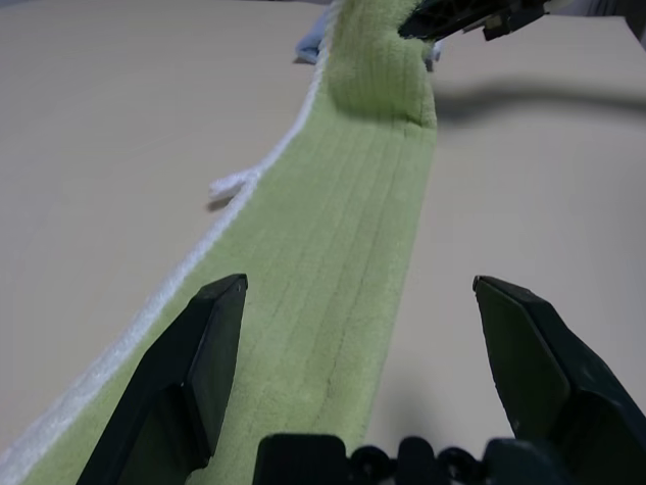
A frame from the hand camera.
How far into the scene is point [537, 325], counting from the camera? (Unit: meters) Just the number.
0.089

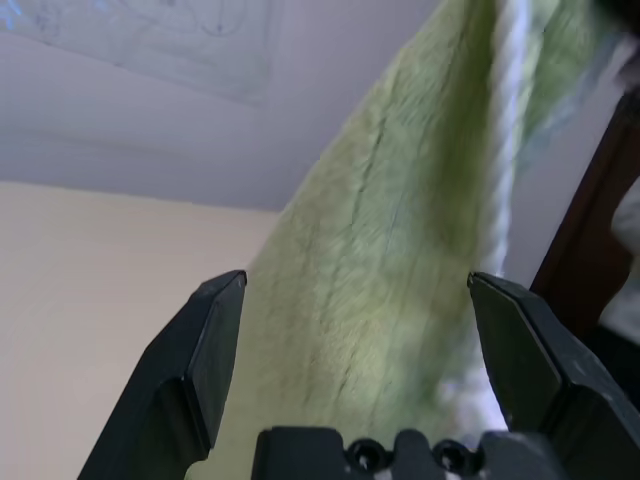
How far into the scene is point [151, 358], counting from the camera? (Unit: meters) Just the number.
0.079

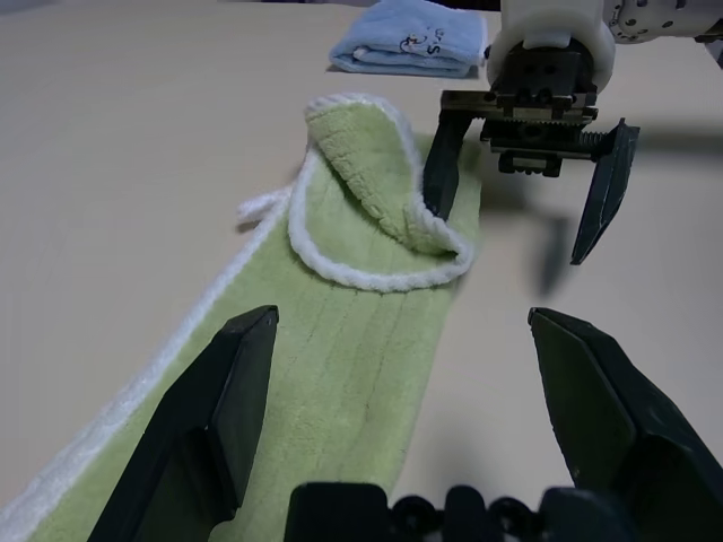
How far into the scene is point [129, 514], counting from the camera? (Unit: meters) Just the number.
0.060

